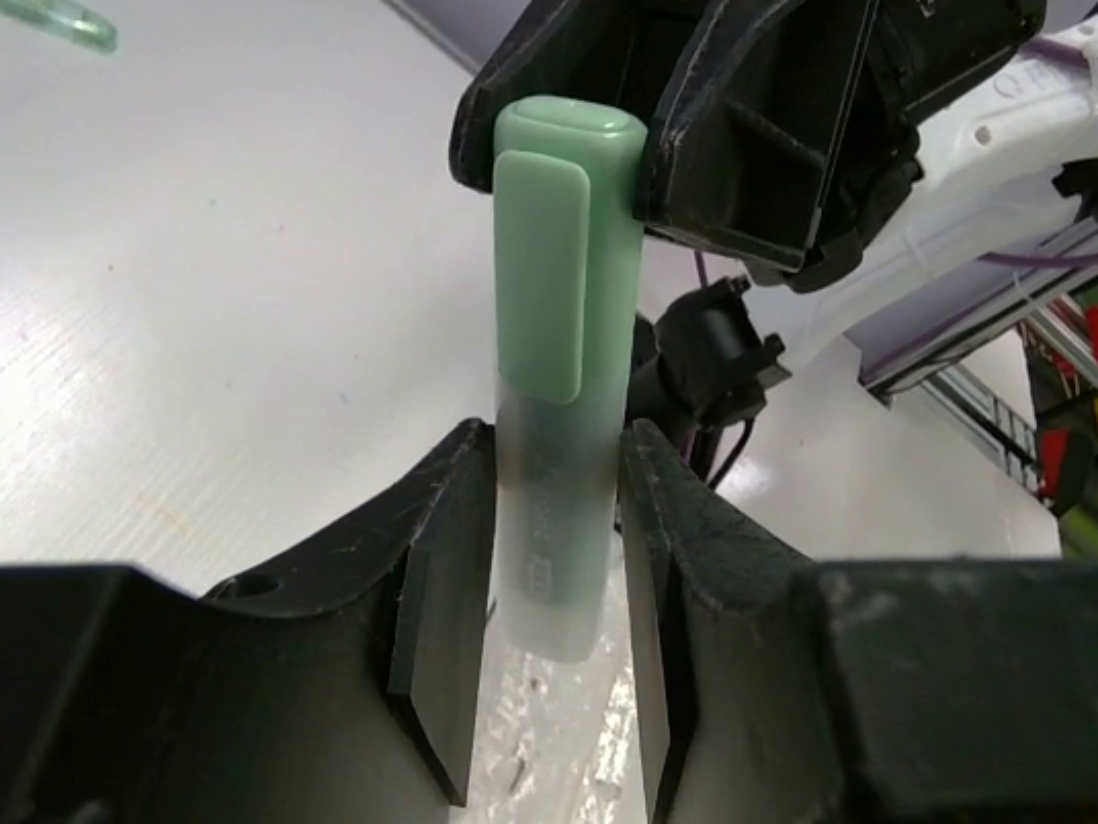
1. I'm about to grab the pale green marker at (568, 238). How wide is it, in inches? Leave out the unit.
0.8
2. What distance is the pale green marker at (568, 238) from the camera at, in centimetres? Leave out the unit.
11.2
